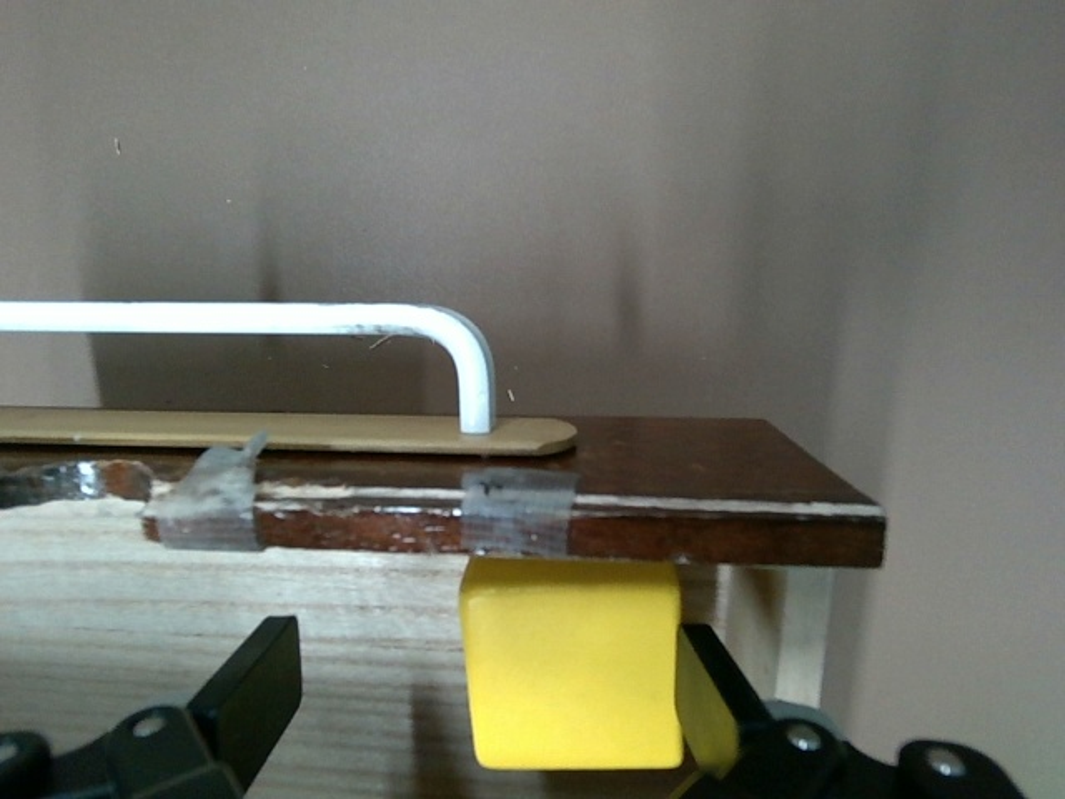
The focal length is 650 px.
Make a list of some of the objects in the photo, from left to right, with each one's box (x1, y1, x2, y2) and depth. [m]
- beige flat strip: [0, 408, 577, 456]; 0.152 m
- white metal handle: [0, 301, 494, 434]; 0.151 m
- yellow block: [461, 558, 682, 771]; 0.146 m

